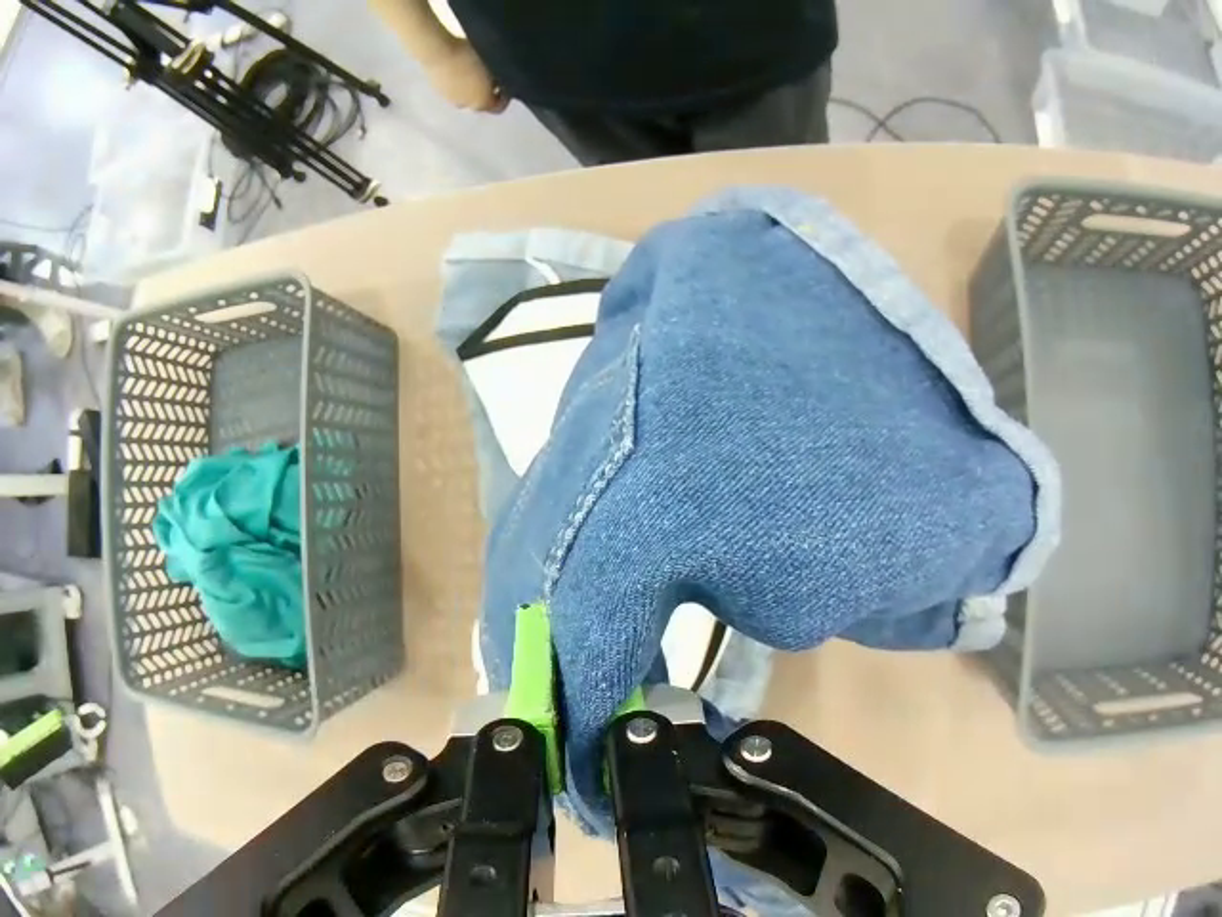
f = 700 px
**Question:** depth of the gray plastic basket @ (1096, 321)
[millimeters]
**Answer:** 393 mm.

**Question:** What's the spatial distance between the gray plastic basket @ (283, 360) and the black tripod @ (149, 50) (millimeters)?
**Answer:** 959 mm.

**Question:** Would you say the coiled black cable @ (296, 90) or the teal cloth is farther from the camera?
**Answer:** The coiled black cable.

